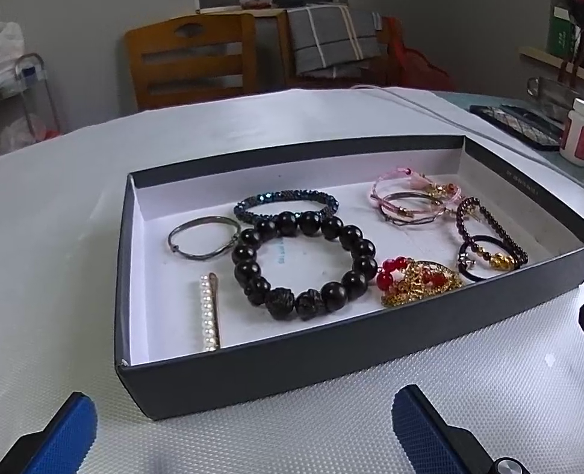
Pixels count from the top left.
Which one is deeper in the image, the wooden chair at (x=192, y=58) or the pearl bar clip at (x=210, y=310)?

the wooden chair

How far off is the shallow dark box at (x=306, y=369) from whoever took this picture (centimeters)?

~14.3 centimetres

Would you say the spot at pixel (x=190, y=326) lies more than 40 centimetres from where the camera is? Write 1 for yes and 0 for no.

0

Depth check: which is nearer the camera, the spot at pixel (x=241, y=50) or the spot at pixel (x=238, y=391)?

the spot at pixel (x=238, y=391)

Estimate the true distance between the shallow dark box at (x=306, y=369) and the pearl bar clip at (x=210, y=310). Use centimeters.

~6.5 centimetres

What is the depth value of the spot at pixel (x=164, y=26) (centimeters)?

~101.5 centimetres

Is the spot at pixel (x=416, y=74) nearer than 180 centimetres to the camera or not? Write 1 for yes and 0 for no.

1

